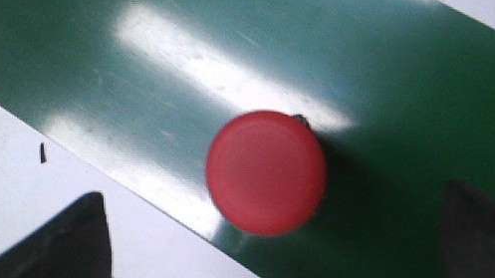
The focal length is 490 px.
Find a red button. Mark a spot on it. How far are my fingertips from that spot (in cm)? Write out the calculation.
Where the fingertips would meet: pixel (283, 225), depth ≈ 11.7 cm
Red button: pixel (266, 171), depth ≈ 14.4 cm
Ahead = object depth − fingertip depth = 14.4 − 11.7 = 2.7 cm
Right of the fingertips ≈ -0.4 cm
Down from the fingertips ≈ -0.8 cm
Distance = √(ahead² + right² + down²) = √(2.7² + (-0.4)² + (-0.8)²) = 2.8 cm
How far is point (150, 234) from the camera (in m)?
0.298
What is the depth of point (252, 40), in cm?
22.7
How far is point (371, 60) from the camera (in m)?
0.220
